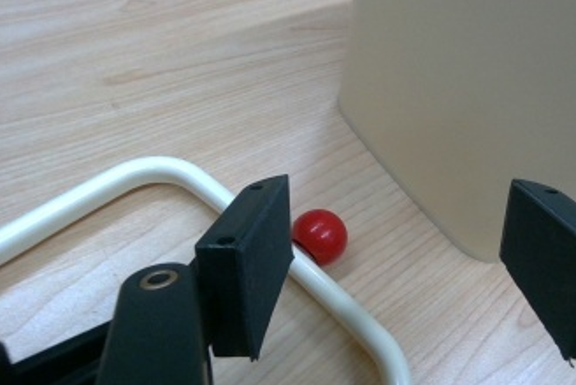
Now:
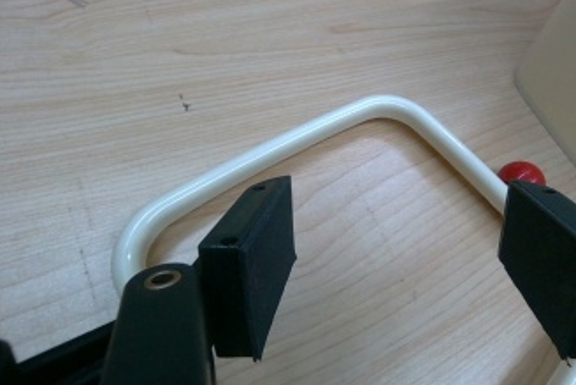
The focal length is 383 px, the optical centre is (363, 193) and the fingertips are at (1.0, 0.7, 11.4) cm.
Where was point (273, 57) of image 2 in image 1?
[19, 128]
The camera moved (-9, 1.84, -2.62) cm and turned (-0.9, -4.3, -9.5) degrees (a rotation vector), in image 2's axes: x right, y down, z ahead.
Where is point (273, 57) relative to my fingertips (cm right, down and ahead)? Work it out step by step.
Match in image 1: (19, 128)
Lens distortion: small
Without the rotation = (19, 128) rotated by (0.9, 4.3, 9.5) degrees = (81, 75)
Disparity in x = 81 - 273 = -192 px
Pixels from centre = 81 - 363 = -282 px
Depth = (focal length * move right - pixels from centre * move ahead) / disparity = (383 * (-9) - (-282) * (-2.62)) / (-192) = (-3447 - 738.84) / (-192) = -4185.84 / (-192) = 21.8 cm
Right of the camera = (x - centre x) * depth / focal length = (273 - 363) * 21.8 / 383 = -5.1 cm
Down from the camera = (y - centre y) * depth / focal length = (57 - 193) * 21.8 / 383 = -7.7 cm
Offset = (right, down, depth) - fingertips = (-5.1, -7.7, 21.8) - (1.0, 0.7, 11.4) = (-6.1, -8.4, 10.4) cm
Would closing now pinch that exact spot? no
